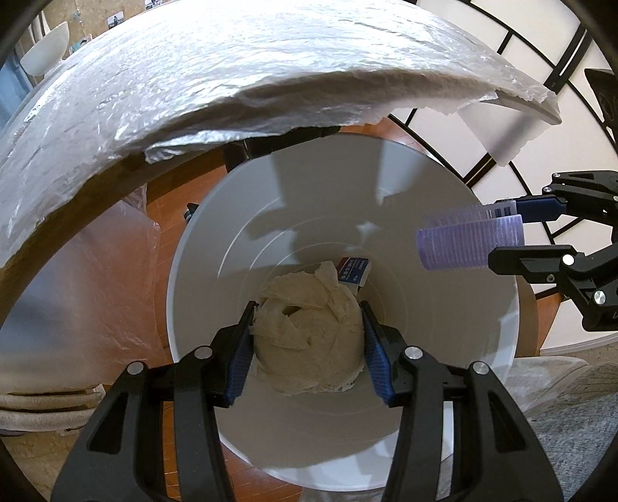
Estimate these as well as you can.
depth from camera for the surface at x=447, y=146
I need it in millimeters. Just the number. 1006
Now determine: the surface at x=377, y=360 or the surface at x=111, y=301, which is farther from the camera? surface at x=111, y=301
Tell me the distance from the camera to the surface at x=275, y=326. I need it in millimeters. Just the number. 90
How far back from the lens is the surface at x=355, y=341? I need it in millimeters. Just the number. 90
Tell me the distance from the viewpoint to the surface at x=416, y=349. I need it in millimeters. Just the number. 71
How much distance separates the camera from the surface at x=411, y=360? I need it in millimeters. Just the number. 66
